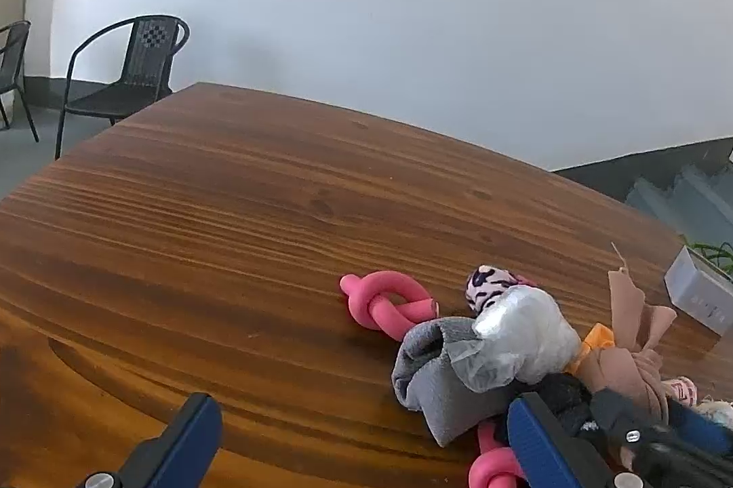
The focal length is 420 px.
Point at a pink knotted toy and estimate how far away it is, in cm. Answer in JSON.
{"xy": [370, 307], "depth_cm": 27.2}
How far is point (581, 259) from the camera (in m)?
0.449
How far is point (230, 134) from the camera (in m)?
0.487
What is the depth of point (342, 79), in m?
1.739
